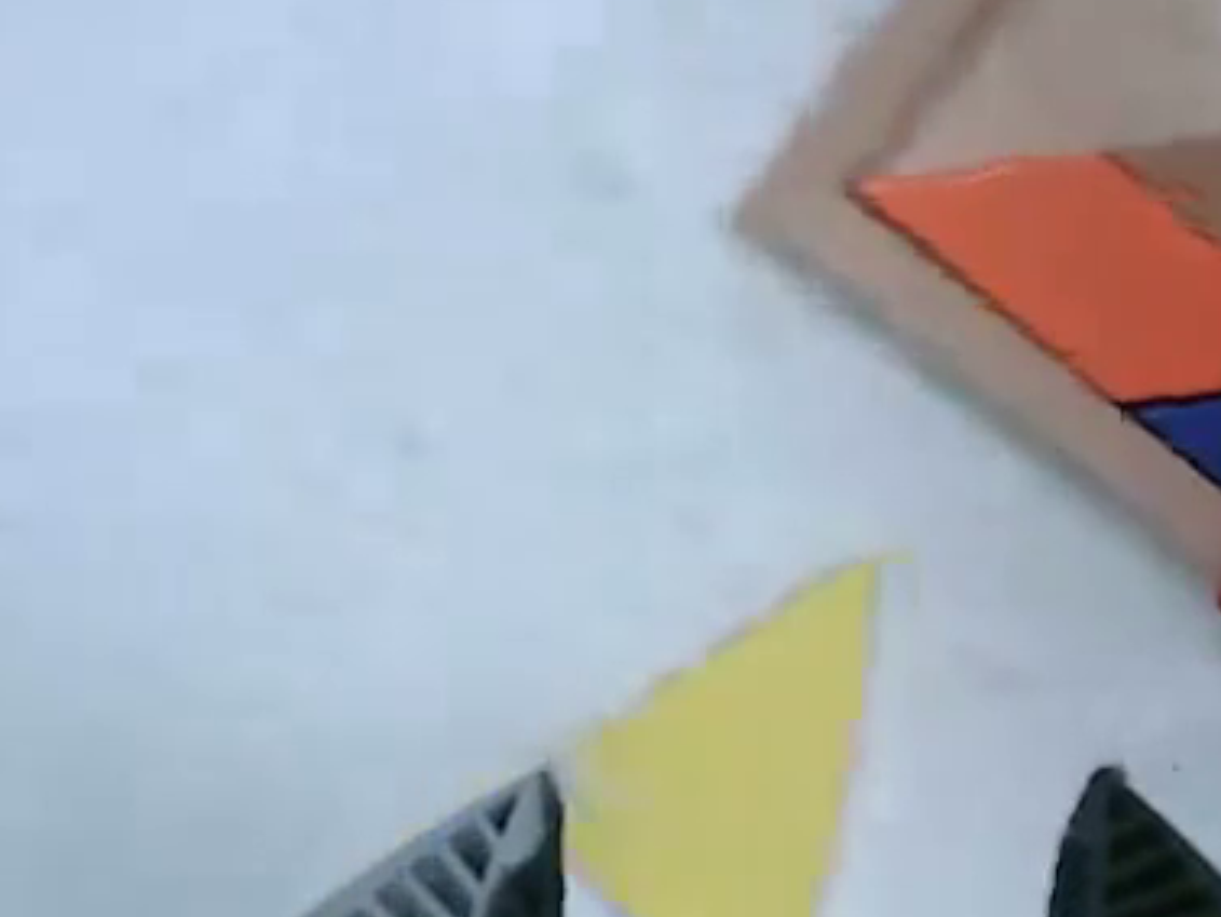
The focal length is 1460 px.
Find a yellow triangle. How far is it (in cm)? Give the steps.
Location: (720, 808)
Endpoints: (568, 767), (837, 825)
Apparent size = sqrt((837 - 568)**2 + (825 - 767)**2) = 275 px
Physical size ~ 4.8 cm
Depth = focal length * physical size / apparent size = 1460 * 4.8 / 275 = 25.5 cm
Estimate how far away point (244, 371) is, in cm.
23.8
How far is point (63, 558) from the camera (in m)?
0.254
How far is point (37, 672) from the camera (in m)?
0.262
